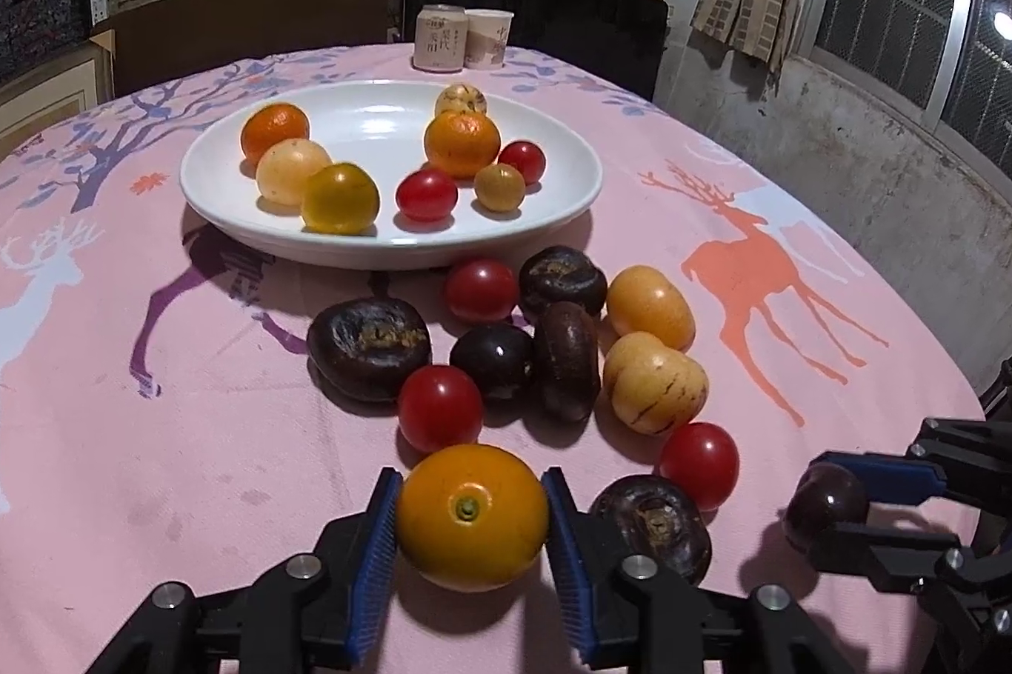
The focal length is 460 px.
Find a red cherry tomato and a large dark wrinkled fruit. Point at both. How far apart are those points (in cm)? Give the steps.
Red cherry tomato: pixel (441, 411), depth ≈ 13.7 cm
Large dark wrinkled fruit: pixel (367, 344), depth ≈ 15.6 cm
Offset in the image plane ≈ 3.4 cm
Depth offset = 15.6 - 13.7 = 1.9 cm
Straight-line distance = √(offset in the image plane² + depth offset²) = √(3.4² + 1.9²) = 3.9 cm
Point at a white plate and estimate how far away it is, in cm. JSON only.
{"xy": [367, 124], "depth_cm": 31.8}
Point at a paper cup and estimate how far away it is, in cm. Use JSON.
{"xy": [486, 40], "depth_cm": 48.6}
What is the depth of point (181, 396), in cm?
15.2
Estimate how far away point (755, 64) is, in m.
1.075
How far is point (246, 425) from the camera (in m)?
0.150
